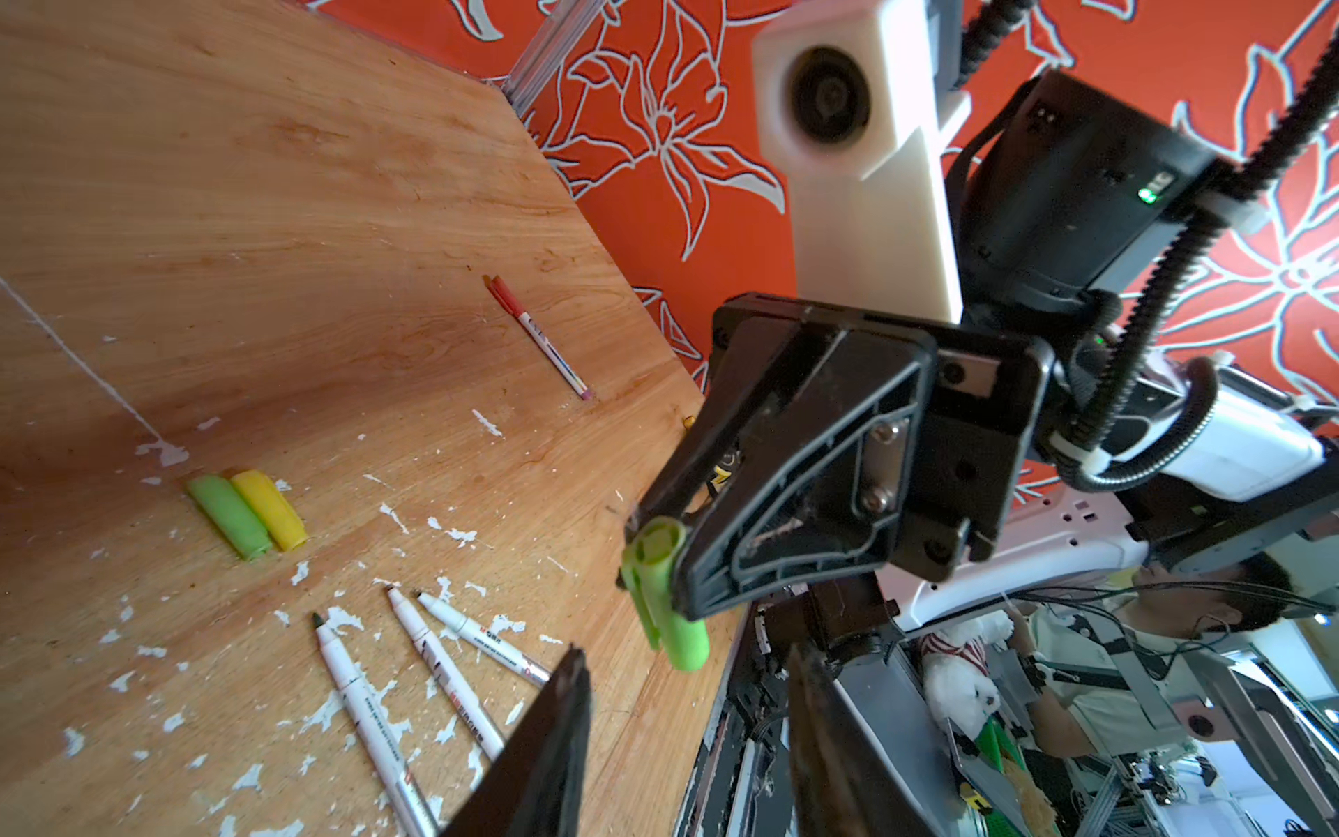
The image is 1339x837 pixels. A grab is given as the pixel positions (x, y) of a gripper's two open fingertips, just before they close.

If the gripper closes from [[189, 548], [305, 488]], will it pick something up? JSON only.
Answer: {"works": true}

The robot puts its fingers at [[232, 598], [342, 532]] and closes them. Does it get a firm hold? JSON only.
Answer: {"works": false, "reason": "slips"}

